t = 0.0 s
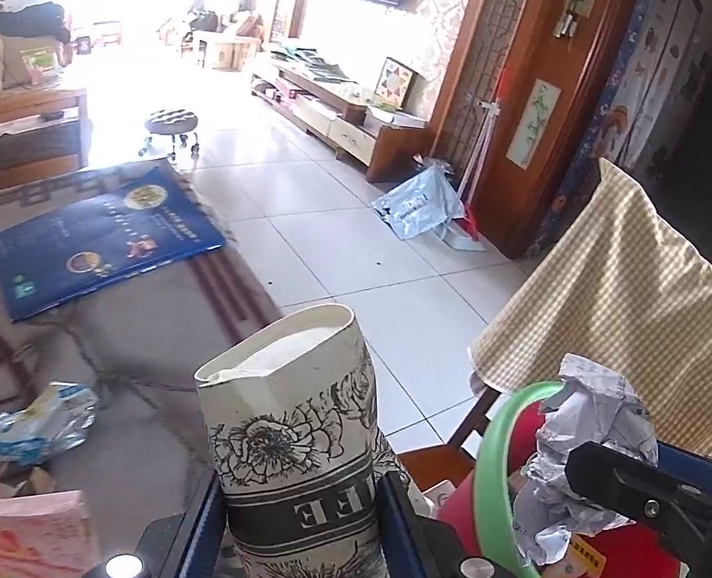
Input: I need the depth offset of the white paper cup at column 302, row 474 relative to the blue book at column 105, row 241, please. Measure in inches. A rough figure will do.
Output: -14
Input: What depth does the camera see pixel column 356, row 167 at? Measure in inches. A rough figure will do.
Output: 108
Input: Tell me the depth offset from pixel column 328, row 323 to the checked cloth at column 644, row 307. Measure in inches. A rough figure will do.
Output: 16
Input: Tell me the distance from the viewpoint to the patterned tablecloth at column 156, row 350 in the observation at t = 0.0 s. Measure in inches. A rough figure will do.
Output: 14
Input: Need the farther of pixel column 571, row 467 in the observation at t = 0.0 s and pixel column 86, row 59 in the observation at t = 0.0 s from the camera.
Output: pixel column 86, row 59 in the observation at t = 0.0 s
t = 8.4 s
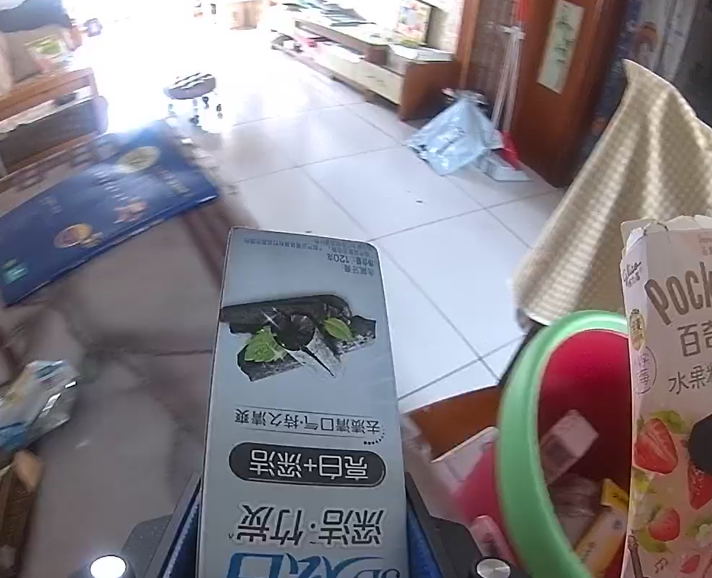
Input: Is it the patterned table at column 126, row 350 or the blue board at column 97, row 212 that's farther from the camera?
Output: blue board
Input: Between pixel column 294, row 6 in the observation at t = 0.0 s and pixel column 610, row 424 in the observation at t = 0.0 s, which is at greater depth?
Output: pixel column 294, row 6 in the observation at t = 0.0 s
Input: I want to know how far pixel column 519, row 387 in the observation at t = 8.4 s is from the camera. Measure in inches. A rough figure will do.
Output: 10
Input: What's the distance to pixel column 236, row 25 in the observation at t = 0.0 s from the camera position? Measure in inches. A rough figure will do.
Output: 155
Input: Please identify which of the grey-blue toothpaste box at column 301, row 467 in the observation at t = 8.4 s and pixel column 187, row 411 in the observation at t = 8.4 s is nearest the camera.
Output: grey-blue toothpaste box at column 301, row 467 in the observation at t = 8.4 s
